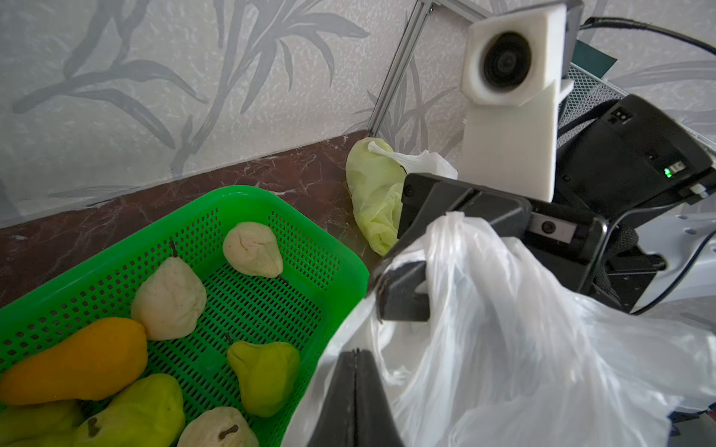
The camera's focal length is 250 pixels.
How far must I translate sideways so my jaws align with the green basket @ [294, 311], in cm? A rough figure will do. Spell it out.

nine centimetres to the left

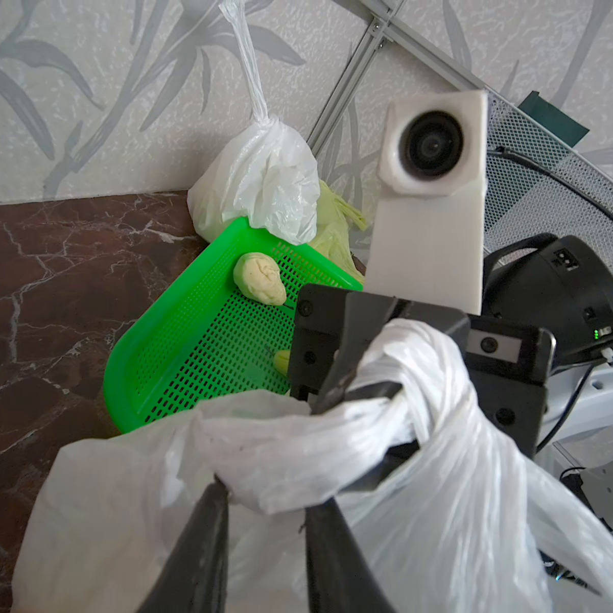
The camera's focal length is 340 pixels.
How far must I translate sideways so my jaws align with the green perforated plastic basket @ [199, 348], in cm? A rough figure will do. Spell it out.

nine centimetres to the left

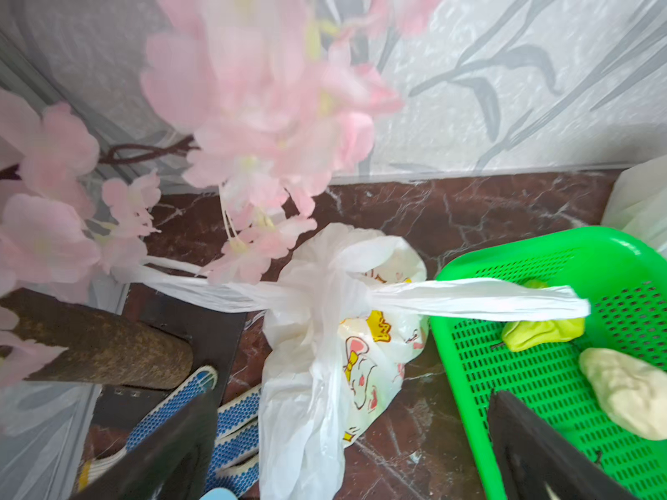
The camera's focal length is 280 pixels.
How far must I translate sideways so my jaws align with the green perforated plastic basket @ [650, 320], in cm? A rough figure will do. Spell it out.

thirty-three centimetres to the right

